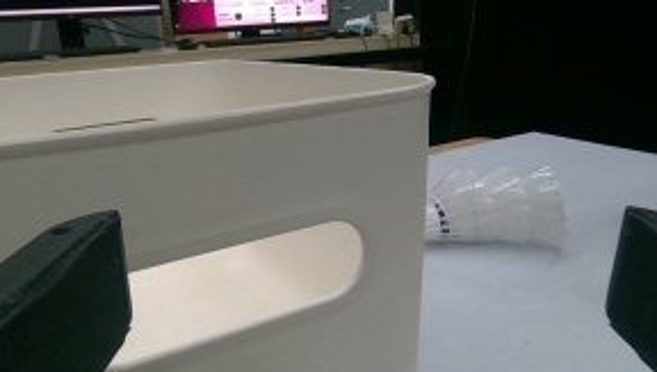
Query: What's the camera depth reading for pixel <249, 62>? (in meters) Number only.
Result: 0.323
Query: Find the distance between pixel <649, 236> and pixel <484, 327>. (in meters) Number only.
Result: 0.219
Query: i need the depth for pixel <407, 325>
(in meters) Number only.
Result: 0.187
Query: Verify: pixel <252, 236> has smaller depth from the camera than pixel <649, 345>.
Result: no
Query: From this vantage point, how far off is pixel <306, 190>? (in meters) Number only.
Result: 0.143
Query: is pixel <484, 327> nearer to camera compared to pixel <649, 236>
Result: no
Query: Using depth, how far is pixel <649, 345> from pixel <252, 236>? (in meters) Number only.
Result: 0.093
